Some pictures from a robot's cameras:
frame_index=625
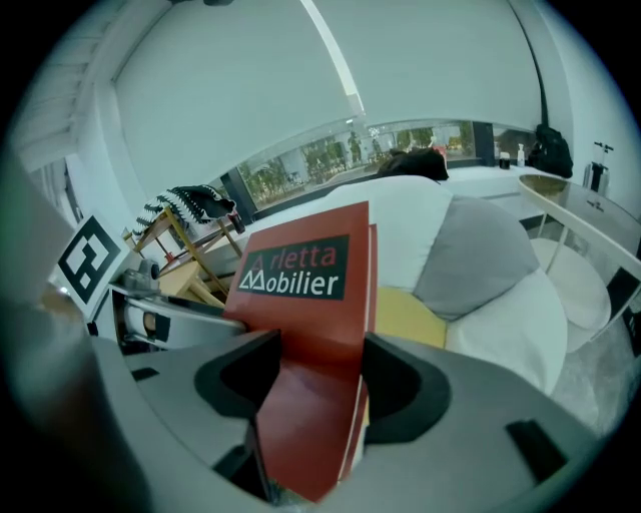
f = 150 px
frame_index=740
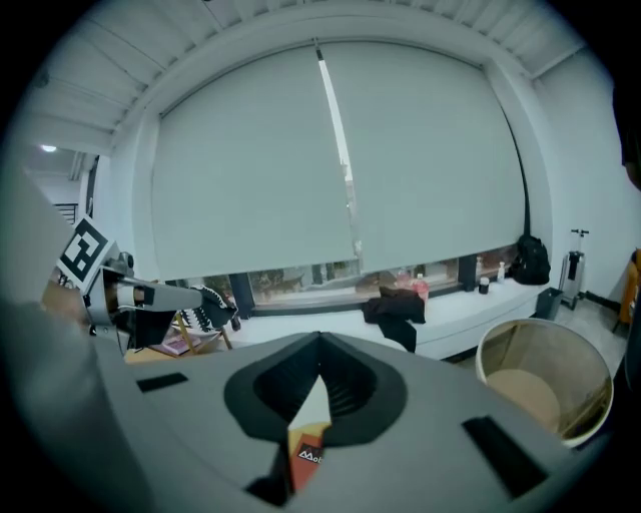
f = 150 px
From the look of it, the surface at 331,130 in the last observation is 72.2 cm from the camera.
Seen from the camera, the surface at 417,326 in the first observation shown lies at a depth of 29.3 cm.
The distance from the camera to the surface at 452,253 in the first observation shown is 28.0 cm.
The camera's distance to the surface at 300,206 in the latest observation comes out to 80.9 cm.
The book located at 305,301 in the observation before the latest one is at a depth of 8.7 cm.
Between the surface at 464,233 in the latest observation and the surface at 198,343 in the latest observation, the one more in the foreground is the surface at 198,343 in the latest observation.
